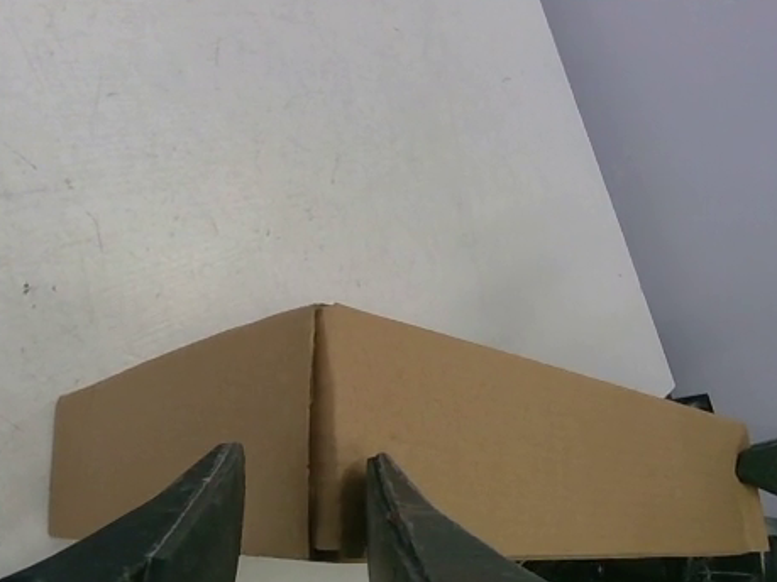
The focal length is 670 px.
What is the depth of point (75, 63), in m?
0.33
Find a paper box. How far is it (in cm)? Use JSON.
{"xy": [554, 464], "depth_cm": 20.5}
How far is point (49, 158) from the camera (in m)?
0.31
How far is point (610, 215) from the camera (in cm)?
68.9
